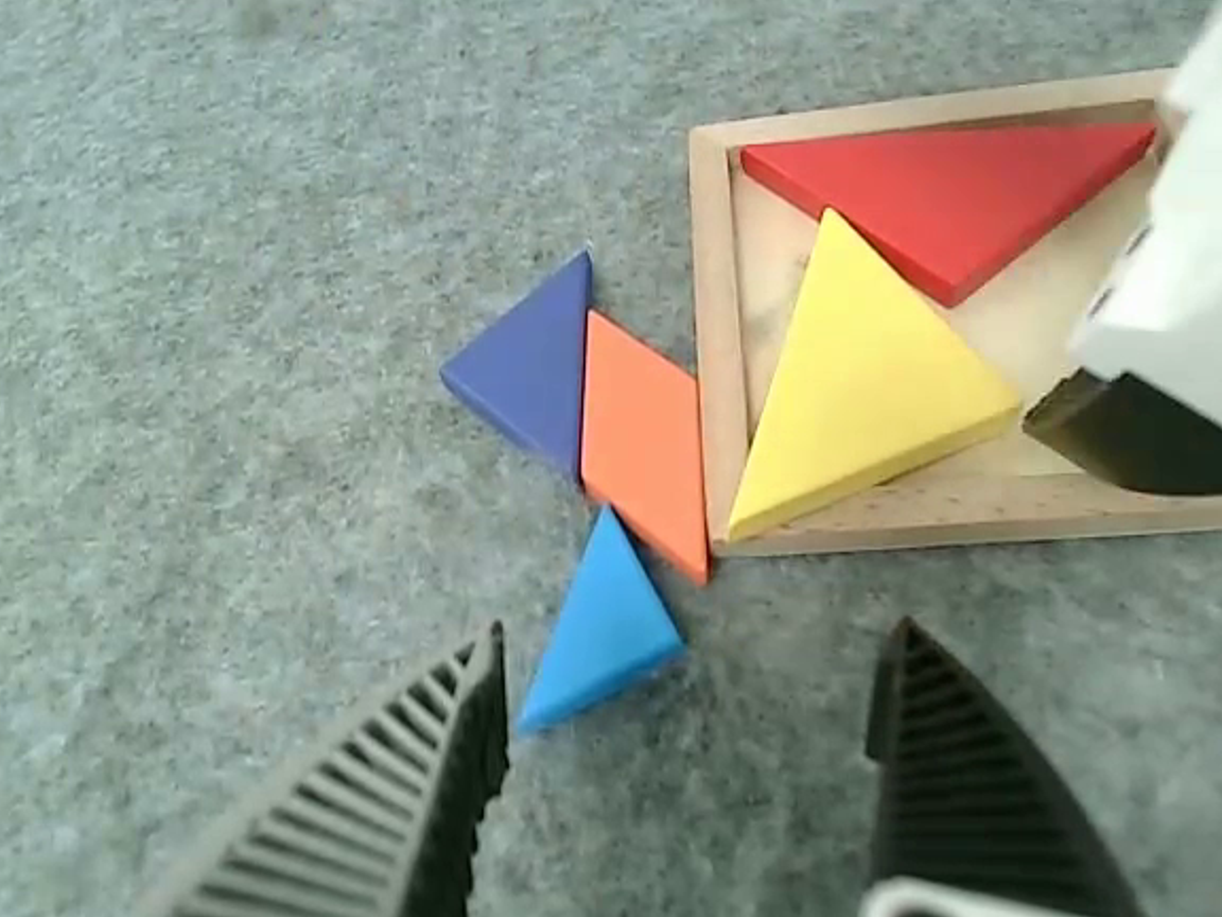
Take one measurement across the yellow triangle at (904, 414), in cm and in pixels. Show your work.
True size ≈ 4.4 cm
Opposite edges: (774, 372), (985, 440)
Apparent size = √((985 − 774)² + (440 − 372)²) = 222 px
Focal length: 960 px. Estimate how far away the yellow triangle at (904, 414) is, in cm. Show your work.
Distance from the camera = focal length × true size ÷ apparent size = 960 × 4.4 ÷ 222 = 19.0 cm
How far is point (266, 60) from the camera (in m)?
0.306
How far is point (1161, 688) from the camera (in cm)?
16.7
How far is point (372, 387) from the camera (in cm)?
23.1
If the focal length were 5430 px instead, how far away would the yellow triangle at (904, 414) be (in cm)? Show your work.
Distance from the camera = focal length × true size ÷ apparent size = 5430 × 4.4 ÷ 222 = 107.6 cm
